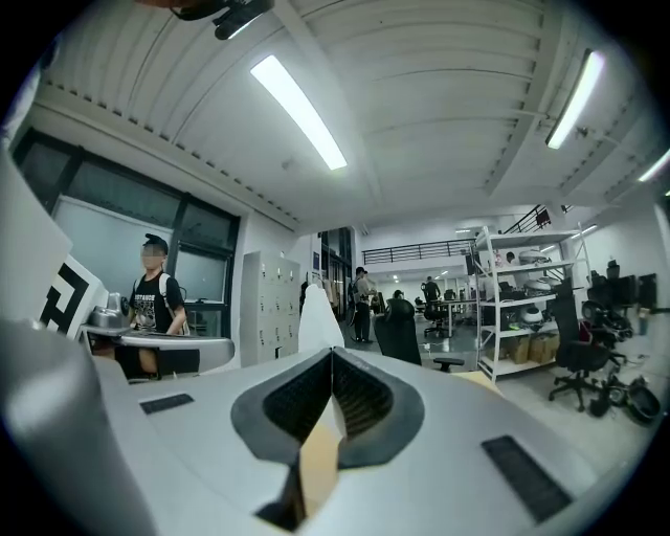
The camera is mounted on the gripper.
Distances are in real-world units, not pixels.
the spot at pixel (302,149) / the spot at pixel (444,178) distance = 199 cm.
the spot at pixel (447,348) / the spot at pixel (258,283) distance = 306 cm.
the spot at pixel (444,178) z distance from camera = 183 cm.
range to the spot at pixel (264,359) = 178 cm.
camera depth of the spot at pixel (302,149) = 152 cm.
